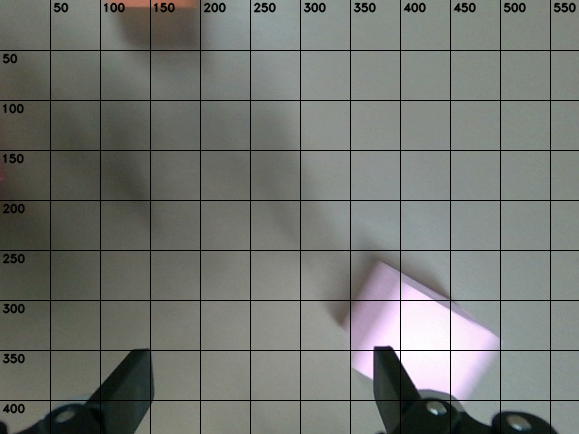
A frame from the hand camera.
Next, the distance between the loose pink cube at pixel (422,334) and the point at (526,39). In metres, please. The distance is about 0.21 metres.
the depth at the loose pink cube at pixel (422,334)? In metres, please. Roughly 0.21 metres.
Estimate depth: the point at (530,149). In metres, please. Around 0.26 metres.
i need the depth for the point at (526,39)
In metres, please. Maybe 0.25 metres.
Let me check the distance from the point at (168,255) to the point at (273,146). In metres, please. The distance is about 0.11 metres.
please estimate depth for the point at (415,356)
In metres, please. Depth: 0.22 metres.
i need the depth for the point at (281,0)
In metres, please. 0.26 metres from the camera.
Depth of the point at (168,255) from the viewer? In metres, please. Its depth is about 0.28 metres.
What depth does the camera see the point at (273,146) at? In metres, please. The camera is 0.27 metres from the point at (273,146).
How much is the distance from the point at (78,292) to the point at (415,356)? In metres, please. Around 0.24 metres.
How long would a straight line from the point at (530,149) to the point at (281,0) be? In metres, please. Just about 0.20 metres.
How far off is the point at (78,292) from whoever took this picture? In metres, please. Depth: 0.28 metres.
